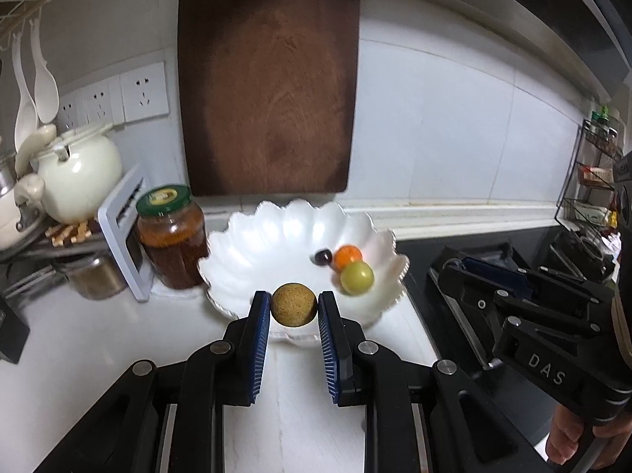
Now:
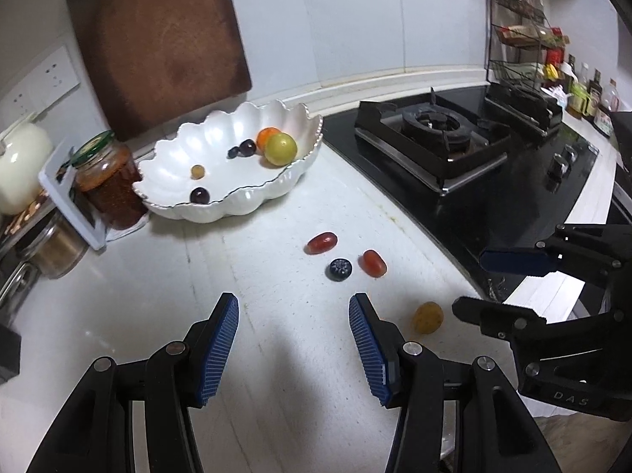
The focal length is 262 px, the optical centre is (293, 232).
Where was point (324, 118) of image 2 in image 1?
[403, 241]
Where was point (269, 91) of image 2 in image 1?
[358, 195]
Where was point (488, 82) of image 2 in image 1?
[556, 221]
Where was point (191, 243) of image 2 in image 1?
hidden
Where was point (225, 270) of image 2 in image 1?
[270, 390]
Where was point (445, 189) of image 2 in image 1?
[490, 364]
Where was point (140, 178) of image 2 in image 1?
[206, 253]
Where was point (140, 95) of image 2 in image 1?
[231, 157]
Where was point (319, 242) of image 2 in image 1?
hidden
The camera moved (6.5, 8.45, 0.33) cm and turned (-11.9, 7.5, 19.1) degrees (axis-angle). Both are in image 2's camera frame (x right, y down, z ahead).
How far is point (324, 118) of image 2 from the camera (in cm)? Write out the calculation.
Match in image 1: (403, 241)
Lens distortion: too large to triangulate
Estimated depth: about 47.7 cm
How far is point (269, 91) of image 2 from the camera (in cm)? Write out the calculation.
Match in image 1: (358, 195)
Lens distortion: too large to triangulate
Estimated depth: about 46.8 cm
